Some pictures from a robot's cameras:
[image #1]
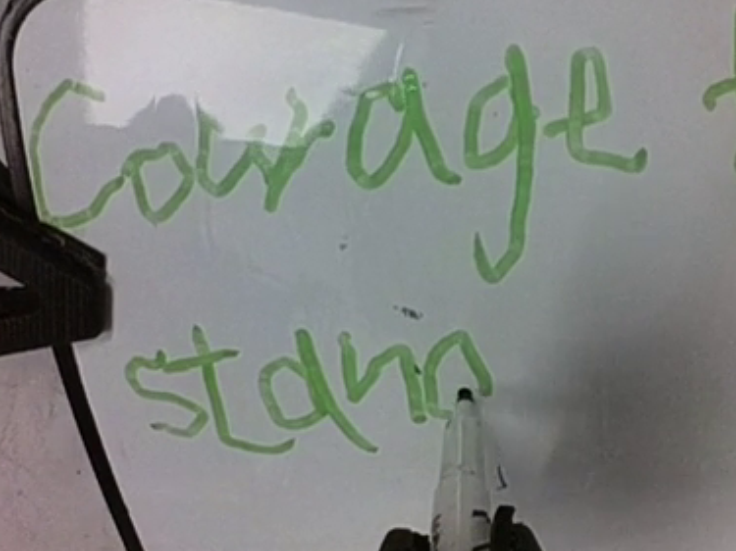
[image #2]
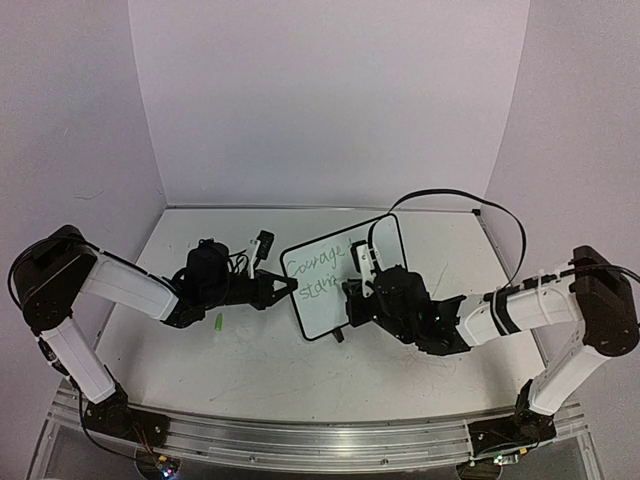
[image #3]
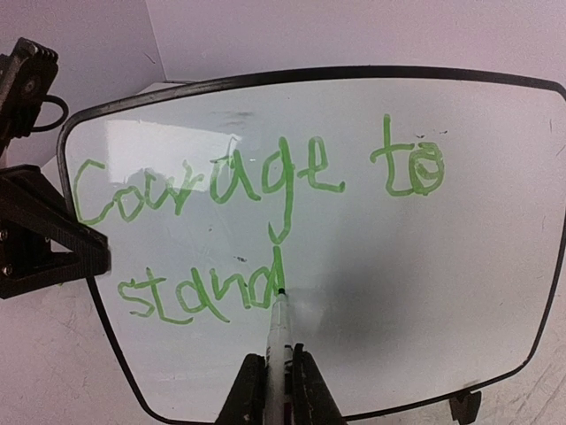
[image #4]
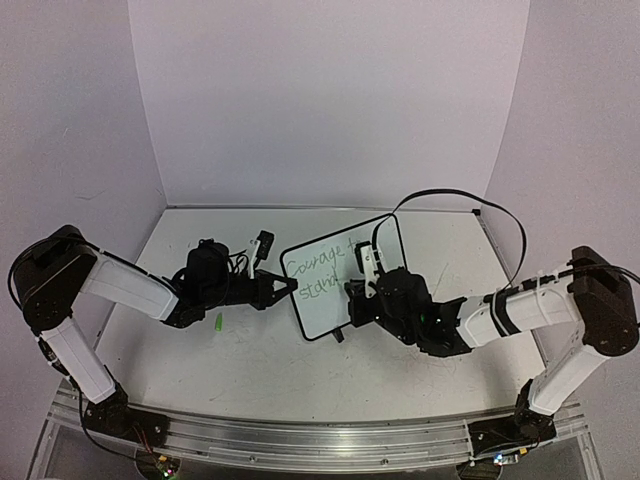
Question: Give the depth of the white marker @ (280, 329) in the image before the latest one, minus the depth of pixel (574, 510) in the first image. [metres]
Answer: -0.043

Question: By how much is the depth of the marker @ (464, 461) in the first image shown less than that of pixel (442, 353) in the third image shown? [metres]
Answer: 0.037

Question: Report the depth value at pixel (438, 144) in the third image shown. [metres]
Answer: 0.124

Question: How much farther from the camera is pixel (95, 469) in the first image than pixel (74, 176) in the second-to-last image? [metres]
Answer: 0.039

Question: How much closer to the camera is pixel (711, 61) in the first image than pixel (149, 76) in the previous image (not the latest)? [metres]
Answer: 0.598

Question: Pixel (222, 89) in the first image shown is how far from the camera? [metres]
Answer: 0.131

